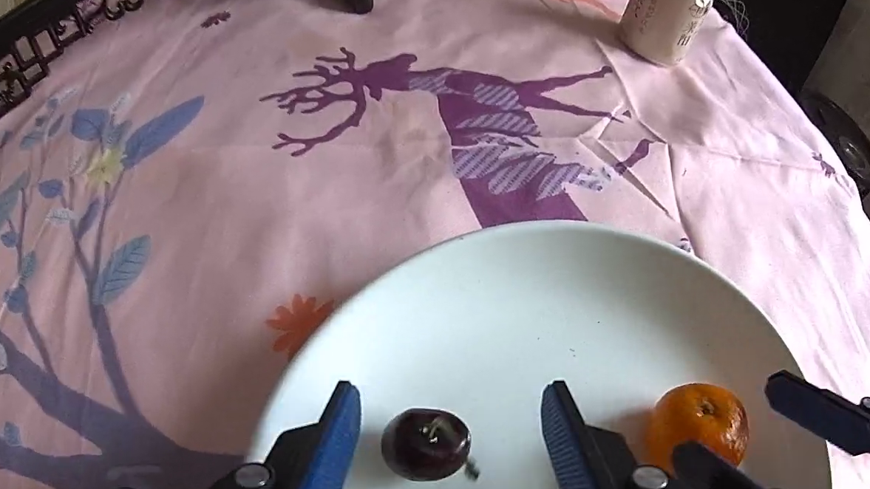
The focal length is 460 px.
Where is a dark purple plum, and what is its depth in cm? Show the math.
Pixel: (427, 443)
Opposite edges: (380, 450), (471, 440)
Apparent span = √((471 - 380)² + (450 - 440)²) = 92 px
Real span ≈ 3.1 cm
Distance from the camera = focal length × real span / apparent span = 460 × 3.1 / 92 = 15.5 cm
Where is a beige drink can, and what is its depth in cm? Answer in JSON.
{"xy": [667, 9], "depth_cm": 28.6}
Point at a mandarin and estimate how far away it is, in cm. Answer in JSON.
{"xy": [701, 423], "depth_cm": 14.9}
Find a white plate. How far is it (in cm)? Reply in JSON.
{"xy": [523, 279], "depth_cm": 18.8}
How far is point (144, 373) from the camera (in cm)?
16.9
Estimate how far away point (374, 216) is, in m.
0.215
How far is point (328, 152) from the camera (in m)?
0.232
